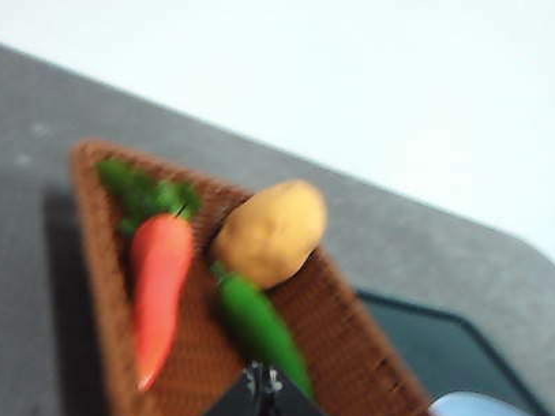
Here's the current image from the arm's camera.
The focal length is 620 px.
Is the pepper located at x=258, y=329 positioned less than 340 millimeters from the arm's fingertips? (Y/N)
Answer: Y
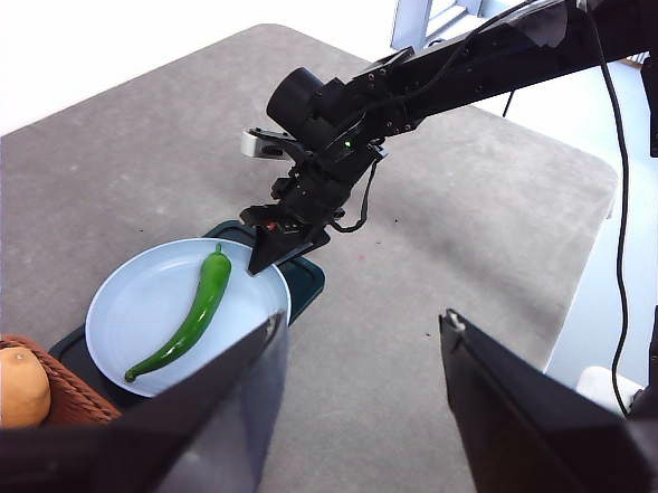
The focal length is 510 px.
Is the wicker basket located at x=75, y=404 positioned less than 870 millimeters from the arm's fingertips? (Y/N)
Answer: Y
